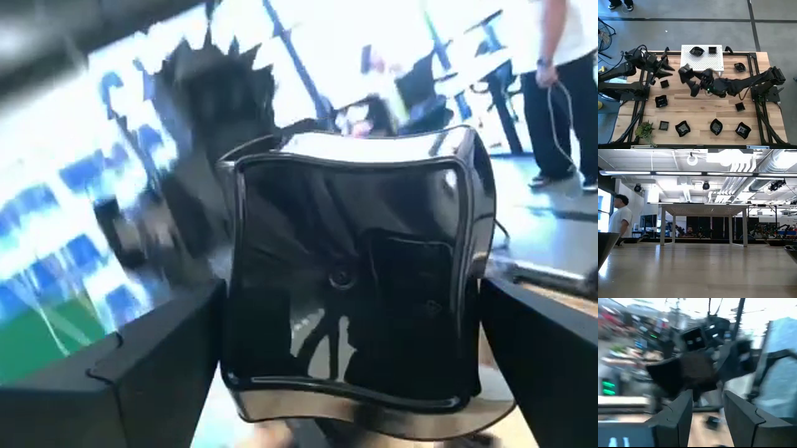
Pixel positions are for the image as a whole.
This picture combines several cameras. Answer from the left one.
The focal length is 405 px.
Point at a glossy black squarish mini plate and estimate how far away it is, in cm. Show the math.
Location: (350, 261)
Endpoints: (228, 293), (482, 282)
Apparent size = √((482 - 228)² + (293 - 282)²) = 254 px
True size ≈ 6.2 cm
Distance from the camera = focal length × true size / apparent size = 405 × 6.2 / 254 = 9.9 cm
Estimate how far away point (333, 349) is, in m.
0.096
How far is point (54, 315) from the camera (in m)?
2.719
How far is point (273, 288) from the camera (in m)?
0.097
